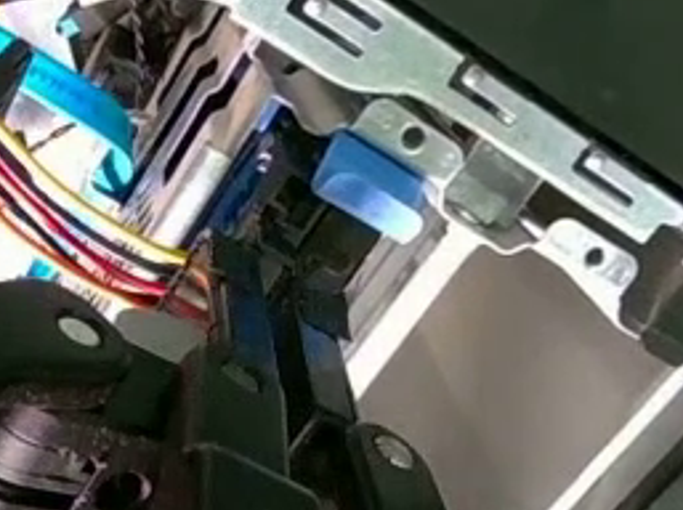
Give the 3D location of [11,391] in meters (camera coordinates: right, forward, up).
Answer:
(-0.032, 0.097, -0.013)

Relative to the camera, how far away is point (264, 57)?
0.177m

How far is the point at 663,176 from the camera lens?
0.505 feet

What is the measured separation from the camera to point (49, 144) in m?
0.292

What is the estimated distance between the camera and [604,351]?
0.693ft

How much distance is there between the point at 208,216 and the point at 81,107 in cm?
4.6

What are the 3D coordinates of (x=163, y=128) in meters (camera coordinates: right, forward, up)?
(-0.038, 0.227, 0.027)

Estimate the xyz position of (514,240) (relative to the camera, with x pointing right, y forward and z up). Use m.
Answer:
(0.026, 0.171, 0.002)

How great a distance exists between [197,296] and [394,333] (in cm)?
3.6

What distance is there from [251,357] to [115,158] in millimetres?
106

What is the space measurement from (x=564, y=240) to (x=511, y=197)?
0.010m

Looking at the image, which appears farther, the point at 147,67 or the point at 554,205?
the point at 147,67

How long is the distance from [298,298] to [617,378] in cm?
7.2

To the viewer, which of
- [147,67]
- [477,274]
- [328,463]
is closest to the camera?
[328,463]

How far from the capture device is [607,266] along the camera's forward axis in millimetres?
173

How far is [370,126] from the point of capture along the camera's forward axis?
0.158 m

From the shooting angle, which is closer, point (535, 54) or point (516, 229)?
point (535, 54)

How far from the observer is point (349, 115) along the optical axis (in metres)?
0.158

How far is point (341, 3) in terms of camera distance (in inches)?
5.52

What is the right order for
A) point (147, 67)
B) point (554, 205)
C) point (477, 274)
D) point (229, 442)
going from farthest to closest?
point (477, 274) → point (147, 67) → point (554, 205) → point (229, 442)

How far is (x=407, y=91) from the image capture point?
0.146 meters

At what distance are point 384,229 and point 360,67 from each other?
0.088ft

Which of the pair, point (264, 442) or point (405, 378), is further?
point (405, 378)
